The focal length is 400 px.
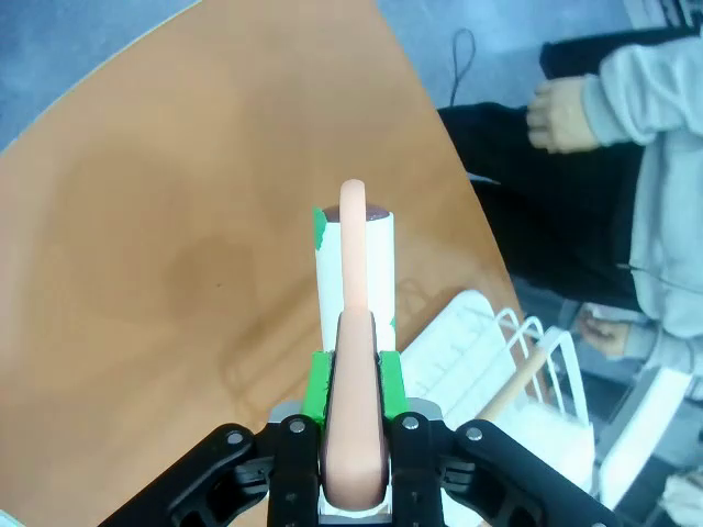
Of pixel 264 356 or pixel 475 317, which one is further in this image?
pixel 475 317

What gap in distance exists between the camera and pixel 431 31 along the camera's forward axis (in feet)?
4.35

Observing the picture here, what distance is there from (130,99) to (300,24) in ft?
0.48

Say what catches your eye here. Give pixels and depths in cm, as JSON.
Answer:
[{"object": "lint roller", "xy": [354, 265], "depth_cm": 15.7}, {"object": "table", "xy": [166, 220], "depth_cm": 27.0}]

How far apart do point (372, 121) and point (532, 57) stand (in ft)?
5.83

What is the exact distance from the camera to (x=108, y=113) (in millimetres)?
231

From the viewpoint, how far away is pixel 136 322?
273mm

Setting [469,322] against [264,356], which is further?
[469,322]

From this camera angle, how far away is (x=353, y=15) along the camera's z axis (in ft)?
0.98

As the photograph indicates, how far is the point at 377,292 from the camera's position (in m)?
0.18

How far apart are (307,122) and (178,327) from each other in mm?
192

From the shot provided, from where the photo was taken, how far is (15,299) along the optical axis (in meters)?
0.22

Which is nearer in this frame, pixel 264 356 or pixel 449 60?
pixel 264 356

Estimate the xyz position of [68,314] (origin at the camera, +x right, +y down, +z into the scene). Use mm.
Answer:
(-210, 33, 245)

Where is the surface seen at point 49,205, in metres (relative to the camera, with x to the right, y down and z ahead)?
(-0.214, -0.046, 0.224)

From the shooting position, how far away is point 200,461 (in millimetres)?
85

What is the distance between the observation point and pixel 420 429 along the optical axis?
96 mm

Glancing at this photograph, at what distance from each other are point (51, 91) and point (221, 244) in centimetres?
94.9
